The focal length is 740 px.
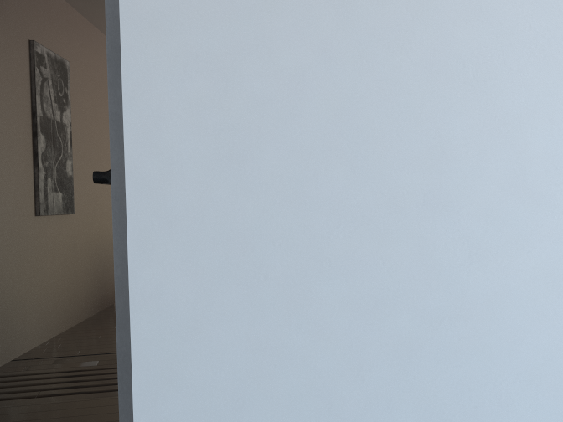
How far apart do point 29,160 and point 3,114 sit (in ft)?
1.56

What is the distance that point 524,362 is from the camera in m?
1.00

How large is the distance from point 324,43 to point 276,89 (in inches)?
3.5

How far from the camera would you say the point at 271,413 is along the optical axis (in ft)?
3.30

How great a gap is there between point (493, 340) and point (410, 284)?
0.14 m

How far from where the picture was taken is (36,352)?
189 inches

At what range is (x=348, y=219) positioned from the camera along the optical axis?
100 cm

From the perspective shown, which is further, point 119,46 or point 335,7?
point 119,46

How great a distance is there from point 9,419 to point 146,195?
2638 millimetres

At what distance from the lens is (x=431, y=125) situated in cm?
100

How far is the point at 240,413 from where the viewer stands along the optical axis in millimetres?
1008

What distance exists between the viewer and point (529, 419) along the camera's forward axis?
1.00 m

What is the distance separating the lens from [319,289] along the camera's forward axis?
3.29 feet

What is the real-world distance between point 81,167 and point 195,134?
534cm

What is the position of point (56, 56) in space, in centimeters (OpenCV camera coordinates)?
(-162, -112, 548)

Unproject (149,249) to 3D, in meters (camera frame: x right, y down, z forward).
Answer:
(-0.18, 0.05, 1.01)

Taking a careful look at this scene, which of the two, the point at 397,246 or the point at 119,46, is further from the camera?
the point at 119,46

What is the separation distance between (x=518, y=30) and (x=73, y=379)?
348 centimetres

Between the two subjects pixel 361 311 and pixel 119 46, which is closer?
pixel 361 311

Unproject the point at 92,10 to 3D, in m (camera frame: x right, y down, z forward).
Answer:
(-1.52, -1.63, 6.12)

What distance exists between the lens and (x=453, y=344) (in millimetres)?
1002
